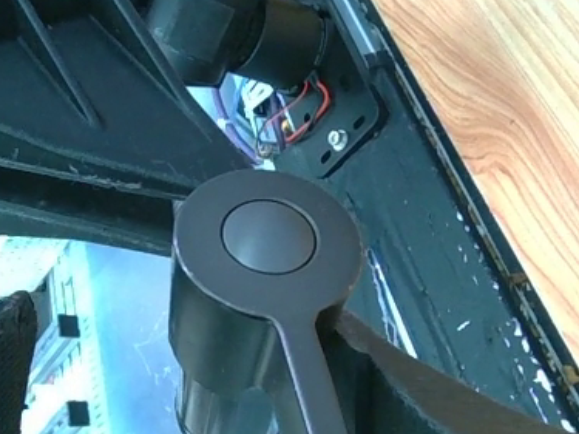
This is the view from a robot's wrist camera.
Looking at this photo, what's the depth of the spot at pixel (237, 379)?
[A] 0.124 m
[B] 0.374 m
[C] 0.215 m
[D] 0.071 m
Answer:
[A] 0.124 m
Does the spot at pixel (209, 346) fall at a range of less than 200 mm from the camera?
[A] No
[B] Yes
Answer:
[B] Yes
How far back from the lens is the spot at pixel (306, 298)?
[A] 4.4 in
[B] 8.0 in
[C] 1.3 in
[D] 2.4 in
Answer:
[A] 4.4 in
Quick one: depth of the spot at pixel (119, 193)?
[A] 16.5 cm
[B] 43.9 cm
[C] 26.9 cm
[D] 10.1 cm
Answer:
[A] 16.5 cm
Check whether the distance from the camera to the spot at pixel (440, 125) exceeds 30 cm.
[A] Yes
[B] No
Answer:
[A] Yes
